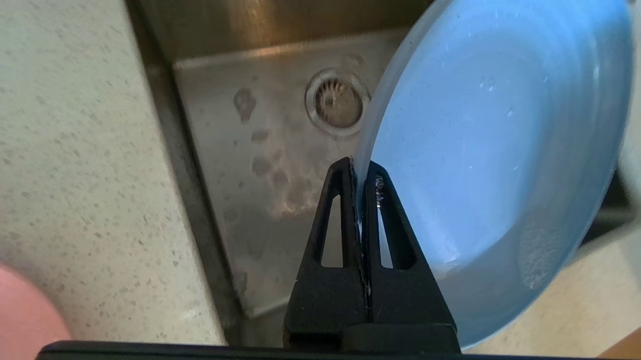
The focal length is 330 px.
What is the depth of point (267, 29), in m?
0.461
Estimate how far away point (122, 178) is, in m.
0.229
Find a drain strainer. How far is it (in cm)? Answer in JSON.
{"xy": [337, 95], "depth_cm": 53.8}
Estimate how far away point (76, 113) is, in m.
0.227
